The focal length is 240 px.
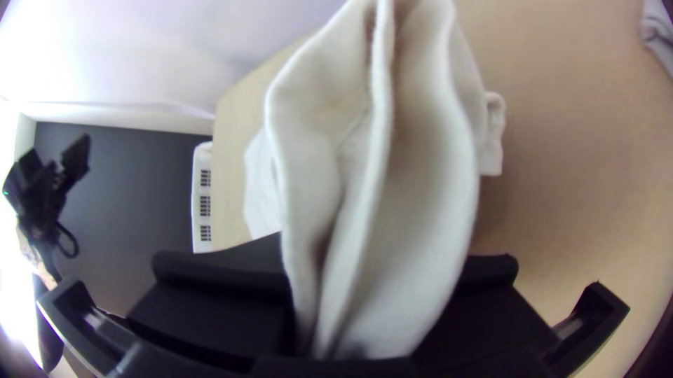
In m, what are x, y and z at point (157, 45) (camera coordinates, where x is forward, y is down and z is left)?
(0.416, -0.281, 0.440)

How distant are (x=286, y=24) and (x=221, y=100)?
343 millimetres

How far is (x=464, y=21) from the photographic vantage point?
0.519 ft

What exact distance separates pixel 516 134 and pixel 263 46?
542 mm

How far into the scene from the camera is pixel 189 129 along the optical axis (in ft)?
4.37

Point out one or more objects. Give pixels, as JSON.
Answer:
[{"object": "t-shirt", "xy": [420, 175]}]

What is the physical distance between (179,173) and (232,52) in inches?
47.28

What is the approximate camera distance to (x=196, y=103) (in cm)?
87.1

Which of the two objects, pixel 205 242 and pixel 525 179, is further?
pixel 205 242

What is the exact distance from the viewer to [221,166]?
0.59 metres

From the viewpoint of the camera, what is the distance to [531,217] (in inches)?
4.69

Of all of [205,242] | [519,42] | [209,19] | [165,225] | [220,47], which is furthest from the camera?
[165,225]

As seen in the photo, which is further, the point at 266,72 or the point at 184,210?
the point at 184,210

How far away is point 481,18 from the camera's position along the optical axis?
0.15 m

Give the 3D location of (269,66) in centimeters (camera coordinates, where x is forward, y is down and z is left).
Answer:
(41.4, -17.5, 12.6)

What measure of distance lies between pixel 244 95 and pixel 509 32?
0.50 metres

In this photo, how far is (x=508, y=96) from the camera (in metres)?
0.14

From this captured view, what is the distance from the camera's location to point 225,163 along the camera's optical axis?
0.57 m
